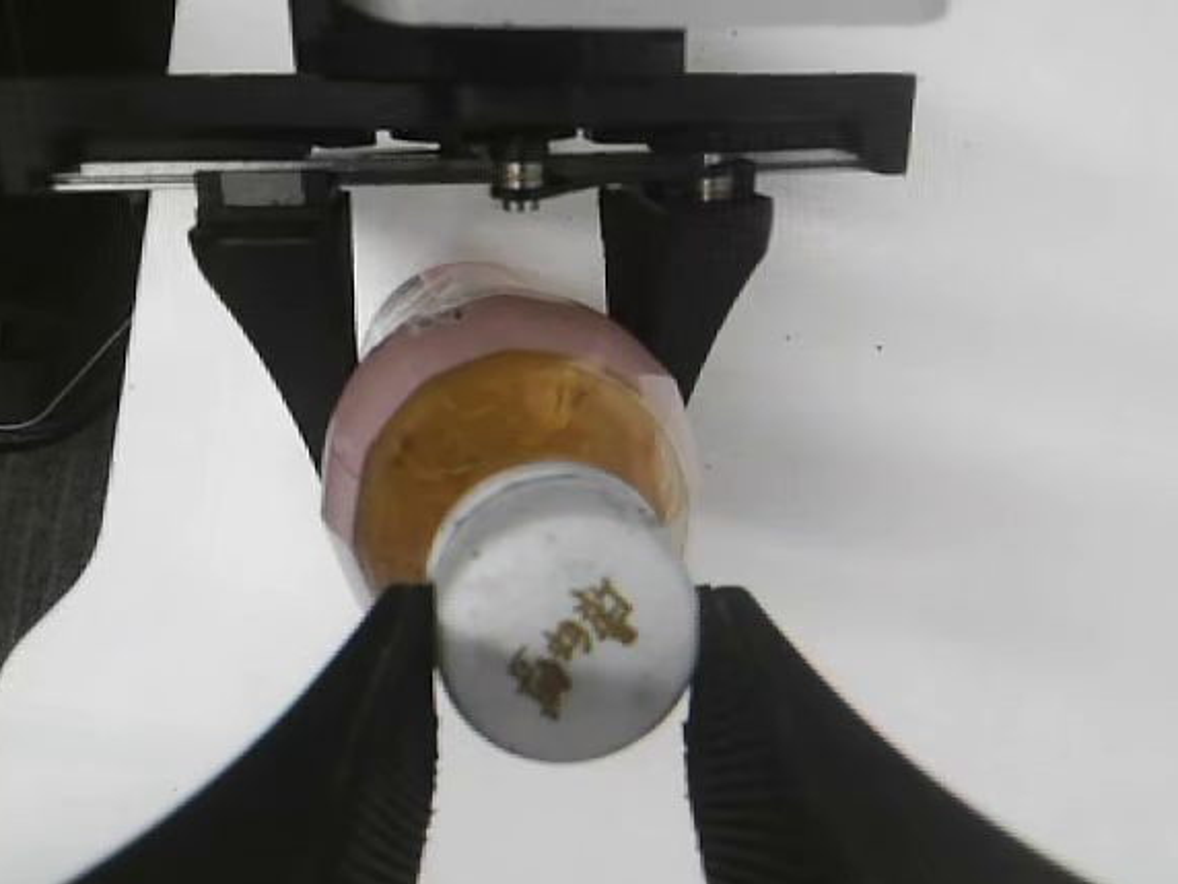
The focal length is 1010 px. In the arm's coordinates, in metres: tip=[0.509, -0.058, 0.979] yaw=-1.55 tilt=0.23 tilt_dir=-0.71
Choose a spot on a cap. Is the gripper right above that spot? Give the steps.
Cap: at (563, 646)
Spot straight below the gripper: (567, 669)
Gap right in the picture: about -0.004 m
Gap up in the picture: about 0.010 m
Picture right, in the arm's axes = (cos(yaw), sin(yaw)) = (cos(-1.55), sin(-1.55)) = (0.021, -1.000)
Picture up, in the arm's axes = (-sin(yaw), cos(yaw)) = (1.000, 0.021)
Move = gap right * picture right + gap up * picture up = -0.004 * (0.021, -1.000) + 0.010 * (1.000, 0.021) = (0.010, 0.004) m
Goal = tip + move = (0.509, -0.058) + (0.010, 0.004) = (0.519, -0.054) m
Length of the move = sqrt(0.010^2 + 0.004^2) = 0.011 m
Lined up (within 0.02 m)? 0.011 < 0.02, so yes
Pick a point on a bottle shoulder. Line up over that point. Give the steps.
Bottle shoulder: at (513, 442)
Spot straight below the gripper: (567, 669)
Gap right in the picture: about -0.004 m
Gap up in the picture: about 0.023 m
Picture right, in the arm's axes = (cos(yaw), sin(yaw)) = (cos(-1.55), sin(-1.55)) = (0.021, -1.000)
Picture up, in the arm's axes = (-sin(yaw), cos(yaw)) = (1.000, 0.021)
Move = gap right * picture right + gap up * picture up = -0.004 * (0.021, -1.000) + 0.023 * (1.000, 0.021) = (0.023, 0.004) m
Goal = tip + move = (0.509, -0.058) + (0.023, 0.004) = (0.532, -0.054) m
Length of the move = sqrt(0.023^2 + 0.004^2) = 0.023 m
Lined up already (within 0.02 m)? 0.023 >= 0.02, so no
